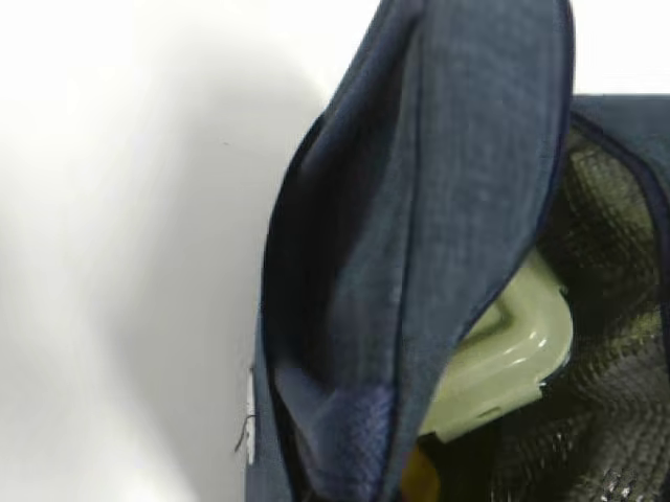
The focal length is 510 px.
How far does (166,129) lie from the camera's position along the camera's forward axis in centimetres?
32.5

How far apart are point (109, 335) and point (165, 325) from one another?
2.9cm

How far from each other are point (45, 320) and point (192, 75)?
17.6cm

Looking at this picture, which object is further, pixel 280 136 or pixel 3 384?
pixel 280 136

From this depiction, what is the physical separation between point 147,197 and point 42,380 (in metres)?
0.111

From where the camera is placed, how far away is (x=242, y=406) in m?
0.288

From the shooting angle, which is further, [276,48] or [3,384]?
[276,48]

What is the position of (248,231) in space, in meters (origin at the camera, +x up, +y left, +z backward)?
(0.001, 0.054, -0.323)

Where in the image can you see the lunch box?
(501, 356)

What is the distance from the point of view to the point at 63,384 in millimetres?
261

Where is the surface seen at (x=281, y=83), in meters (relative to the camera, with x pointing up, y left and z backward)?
(0.107, 0.039, -0.367)

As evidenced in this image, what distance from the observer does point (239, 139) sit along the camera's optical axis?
1.120ft

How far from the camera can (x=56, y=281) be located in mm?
274

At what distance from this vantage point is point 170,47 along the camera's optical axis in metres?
0.342

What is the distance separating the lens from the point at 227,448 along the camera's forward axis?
0.278 meters

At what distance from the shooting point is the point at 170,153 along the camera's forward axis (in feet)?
1.052

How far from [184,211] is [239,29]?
0.145 m
